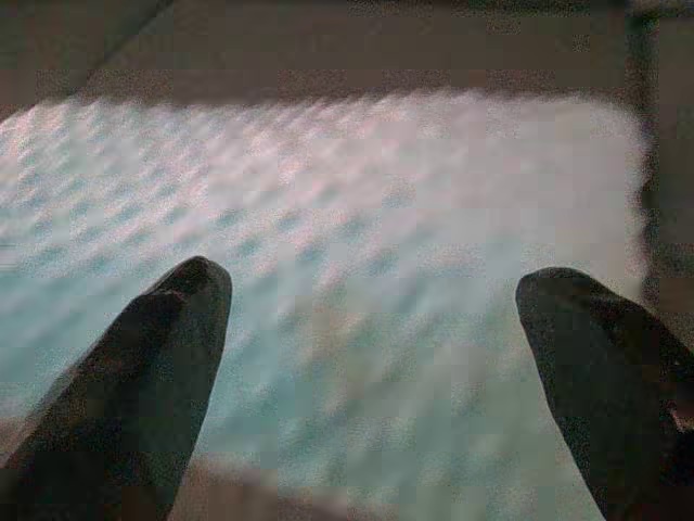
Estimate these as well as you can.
Which is closer: pixel <207, 376>, pixel <7, 160>?
[A] pixel <207, 376>
[B] pixel <7, 160>
A
Roughly how far is pixel <602, 378> from the pillow near <358, 238> in the actual scene?
[A] 3.7 inches
[B] 0.7 inches
[C] 2.1 inches
[D] 1.2 inches
A
The pillow near <358, 238> closer than pixel <622, 397>?
[A] Yes
[B] No
B
Say which is more distant from the camera: pixel <602, 378> or pixel <451, 115>.
[A] pixel <451, 115>
[B] pixel <602, 378>
A
Between pixel <429, 284> and pixel <617, 328>, which is further from where the shot was taken?
[A] pixel <617, 328>
[B] pixel <429, 284>
B
